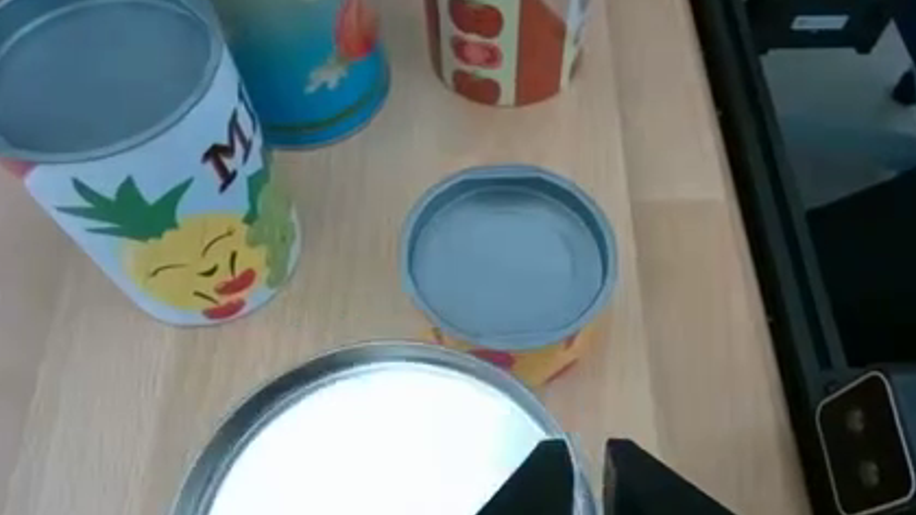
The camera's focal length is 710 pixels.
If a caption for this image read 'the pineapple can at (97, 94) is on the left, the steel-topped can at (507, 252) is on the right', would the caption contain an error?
No
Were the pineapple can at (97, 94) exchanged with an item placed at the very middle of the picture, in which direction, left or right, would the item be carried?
Left
